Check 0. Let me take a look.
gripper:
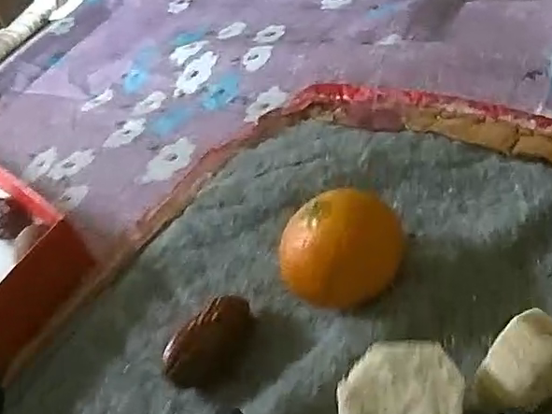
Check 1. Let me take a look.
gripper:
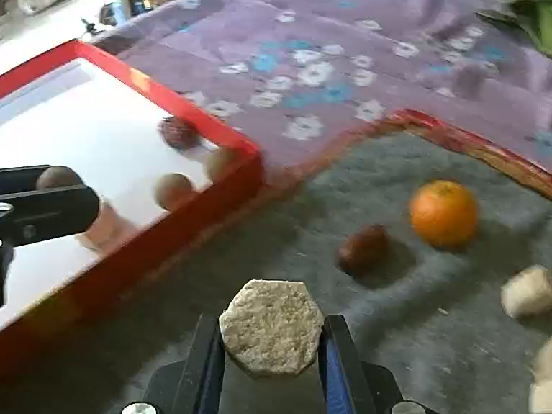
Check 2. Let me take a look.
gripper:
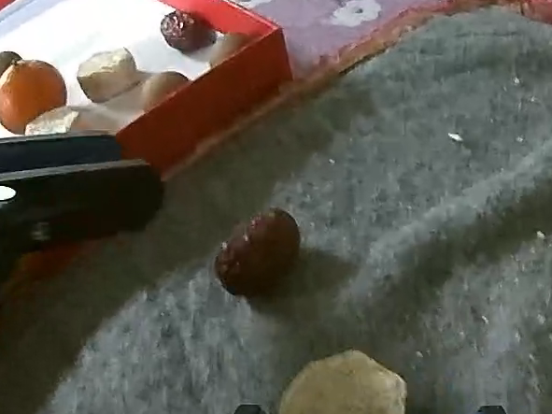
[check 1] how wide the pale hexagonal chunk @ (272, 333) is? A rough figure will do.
1 inch
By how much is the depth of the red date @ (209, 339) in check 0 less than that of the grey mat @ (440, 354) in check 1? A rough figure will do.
1 inch
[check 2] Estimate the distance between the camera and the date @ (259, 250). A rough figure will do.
6 inches
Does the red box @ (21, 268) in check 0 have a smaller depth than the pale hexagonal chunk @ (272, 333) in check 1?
nope
